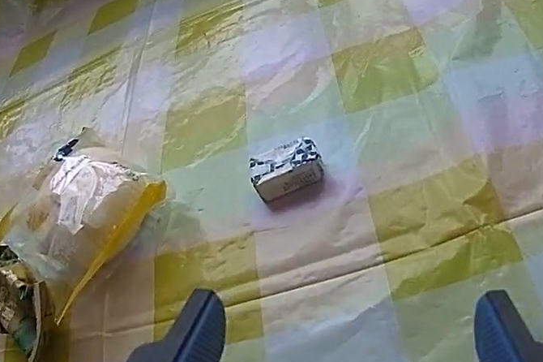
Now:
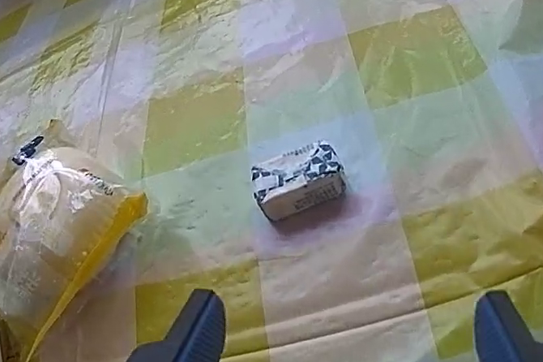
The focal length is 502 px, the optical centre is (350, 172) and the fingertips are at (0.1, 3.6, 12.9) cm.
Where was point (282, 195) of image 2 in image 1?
[273, 178]
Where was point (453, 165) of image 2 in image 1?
[410, 154]
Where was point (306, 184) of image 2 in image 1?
[292, 169]
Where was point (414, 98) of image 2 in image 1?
[381, 103]
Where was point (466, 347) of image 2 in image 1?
[414, 294]
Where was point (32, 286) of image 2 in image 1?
[71, 253]
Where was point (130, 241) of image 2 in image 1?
[151, 222]
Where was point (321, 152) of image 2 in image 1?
[304, 145]
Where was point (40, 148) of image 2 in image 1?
[76, 148]
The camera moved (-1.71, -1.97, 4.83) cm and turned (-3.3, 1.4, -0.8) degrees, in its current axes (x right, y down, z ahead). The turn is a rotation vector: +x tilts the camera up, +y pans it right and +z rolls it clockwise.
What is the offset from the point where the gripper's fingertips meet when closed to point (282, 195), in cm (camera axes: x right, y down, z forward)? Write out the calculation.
In image 1: (273, 178)
Lens distortion: small
Corrected for the turn = (273, 178) rotated by (3.3, -1.4, 0.8) degrees = (260, 148)
Shift in y = 148 − 195 = -47 px
Pixels from centre = 148 − 172 = -24 px
Depth = (focal length × move down − pixels from centre × move ahead) / shift = (502 × (-1.97) − (-24) × 4.83) / (-47) = (-988.94 − (-115.92)) / (-47) = -873.02 / (-47) = 18.6 cm
Right of the camera = (x − centre x) × depth / focal length = (282 − 350) × 18.6 / 502 = -2.5 cm
Down from the camera = (y − centre y) × depth / focal length = (195 − 172) × 18.6 / 502 = 0.9 cm
Offset = (right, down, depth) − fingertips = (-2.5, 0.9, 18.6) − (0.1, 3.6, 12.9) = (-2.6, -2.7, 5.7) cm
Between the fingers? no
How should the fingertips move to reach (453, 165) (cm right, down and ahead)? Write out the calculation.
In image 1: (410, 154)
Lens distortion: small
Corrected for the turn = (410, 154) rotated by (3.3, -1.4, 0.8) degrees = (398, 126)
Shift in x = 398 − 453 = -55 px
Pixels from centre = 398 − 350 = 48 px
Depth = (focal length × move right − pixels from centre × move ahead) / shift = (502 × (-1.71) − 48 × 4.83) / (-55) = (-858.42 − 231.84) / (-55) = -1090.26 / (-55) = 19.8 cm
Right of the camera = (x − centre x) × depth / focal length = (453 − 350) × 19.8 / 502 = 4.1 cm
Down from the camera = (y − centre y) × depth / focal length = (165 − 172) × 19.8 / 502 = -0.3 cm
Offset = (right, down, depth) − fingertips = (4.1, -0.3, 19.8) − (0.1, 3.6, 12.9) = (4.0, -3.9, 6.9) cm
Between the fingers? no
